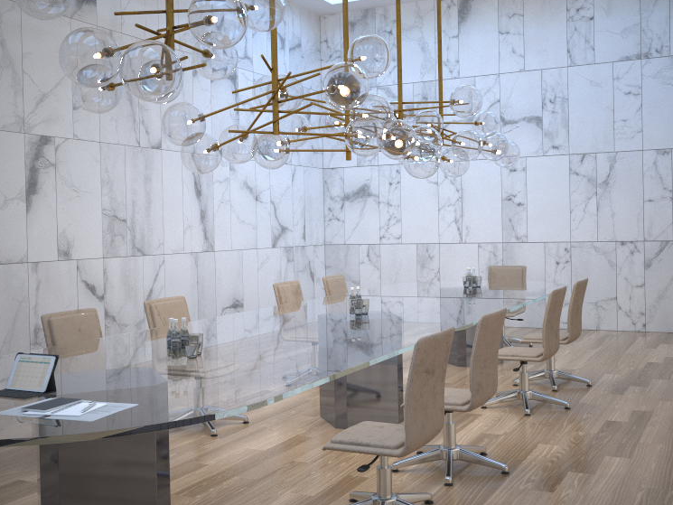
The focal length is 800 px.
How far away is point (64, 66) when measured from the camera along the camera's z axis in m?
3.74

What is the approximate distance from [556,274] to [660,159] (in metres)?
2.14

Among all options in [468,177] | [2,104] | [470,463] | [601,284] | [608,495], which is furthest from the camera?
[468,177]

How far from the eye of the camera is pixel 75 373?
13.1 ft

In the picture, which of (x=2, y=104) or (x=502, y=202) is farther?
(x=502, y=202)

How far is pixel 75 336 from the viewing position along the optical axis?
5516 mm

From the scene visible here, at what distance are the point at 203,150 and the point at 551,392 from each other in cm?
384

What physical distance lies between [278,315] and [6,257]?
9.73 feet

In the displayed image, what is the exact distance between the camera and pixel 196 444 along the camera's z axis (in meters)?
5.79

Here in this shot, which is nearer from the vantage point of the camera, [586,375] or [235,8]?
[235,8]

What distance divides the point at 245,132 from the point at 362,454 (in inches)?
89.7

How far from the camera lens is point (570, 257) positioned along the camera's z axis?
11336 millimetres

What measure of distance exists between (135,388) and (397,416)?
3012 mm

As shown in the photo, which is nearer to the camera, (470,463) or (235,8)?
(235,8)

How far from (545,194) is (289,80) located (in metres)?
6.60

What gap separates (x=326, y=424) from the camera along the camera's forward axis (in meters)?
6.26

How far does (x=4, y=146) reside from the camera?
25.1ft

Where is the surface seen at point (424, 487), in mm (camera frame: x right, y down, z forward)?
(512, 1368, 4675)

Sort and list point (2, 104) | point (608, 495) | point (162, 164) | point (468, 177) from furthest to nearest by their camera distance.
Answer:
point (468, 177) → point (162, 164) → point (2, 104) → point (608, 495)

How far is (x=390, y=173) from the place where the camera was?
1259cm

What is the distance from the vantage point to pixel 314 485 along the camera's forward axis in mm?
4776

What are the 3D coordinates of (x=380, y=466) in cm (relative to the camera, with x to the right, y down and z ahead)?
(23, 110, 415)

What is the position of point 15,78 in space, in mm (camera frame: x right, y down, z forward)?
(-3061, -1667, 7761)
